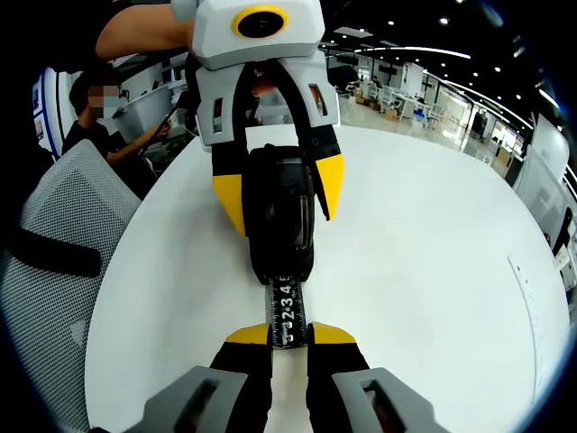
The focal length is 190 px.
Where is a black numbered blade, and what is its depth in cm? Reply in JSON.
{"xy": [287, 307], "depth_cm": 12.3}
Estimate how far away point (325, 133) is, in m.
0.129
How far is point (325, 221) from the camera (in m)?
0.206
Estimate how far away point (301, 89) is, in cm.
10.8
